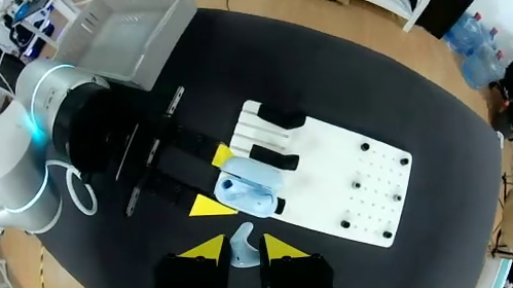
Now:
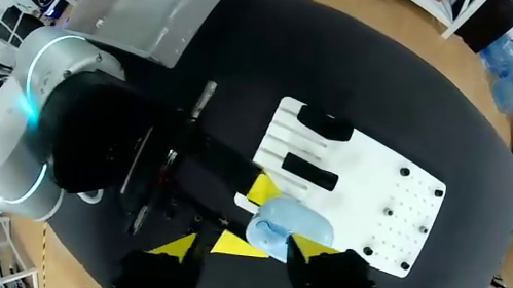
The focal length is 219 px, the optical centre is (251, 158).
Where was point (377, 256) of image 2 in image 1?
[356, 229]
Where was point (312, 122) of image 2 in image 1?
[271, 117]
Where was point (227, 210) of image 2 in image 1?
hidden
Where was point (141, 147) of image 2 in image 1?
[132, 137]
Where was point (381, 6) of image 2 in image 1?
[342, 13]
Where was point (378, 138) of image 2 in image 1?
[333, 121]
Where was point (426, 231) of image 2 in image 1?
[400, 199]
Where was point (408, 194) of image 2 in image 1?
[373, 167]
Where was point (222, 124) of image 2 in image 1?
[197, 131]
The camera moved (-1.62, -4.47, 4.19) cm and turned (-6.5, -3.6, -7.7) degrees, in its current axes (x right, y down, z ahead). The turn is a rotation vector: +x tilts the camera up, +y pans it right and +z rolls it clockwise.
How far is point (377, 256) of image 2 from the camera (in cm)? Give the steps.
In image 1: (356, 229)
Lens distortion: too large to triangulate
Depth by eye ≈ 24.9 cm
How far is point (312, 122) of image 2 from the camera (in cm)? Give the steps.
In image 1: (271, 117)
Lens distortion: small
Corrected for the turn = (271, 117) rotated by (6.5, 3.6, 7.7) degrees = (293, 94)
Parallax in y = 94 − 122 = -28 px
Pixels from centre = 94 − 158 = -64 px
Depth = (focal length × move down − pixels from centre × move ahead) / parallax = (219 × (-4.47) − (-64) × 4.19) / (-28) = (-978.93 − (-268.16)) / (-28) = -710.77 / (-28) = 25.4 cm
